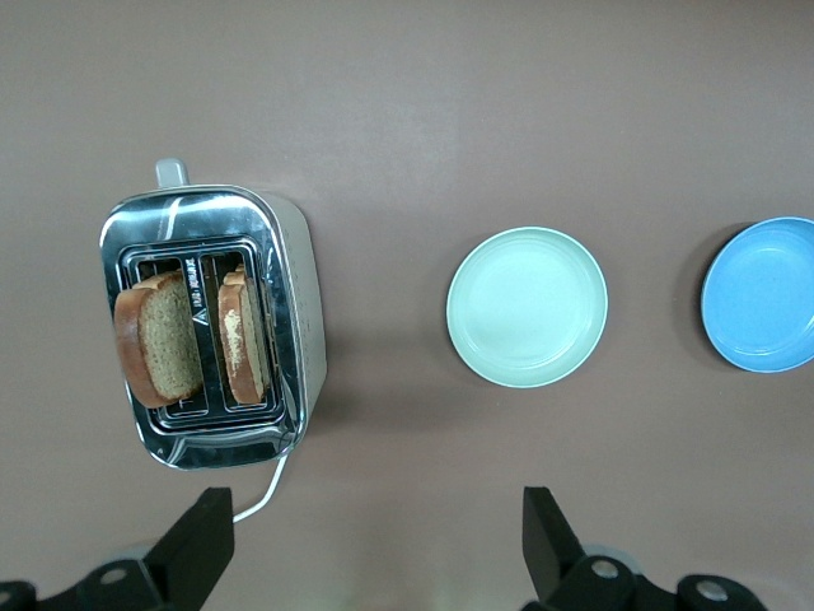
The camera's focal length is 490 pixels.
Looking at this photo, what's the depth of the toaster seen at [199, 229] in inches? 15.8 inches
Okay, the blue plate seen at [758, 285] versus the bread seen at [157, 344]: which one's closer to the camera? the bread
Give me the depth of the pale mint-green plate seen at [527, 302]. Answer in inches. 24.1 inches
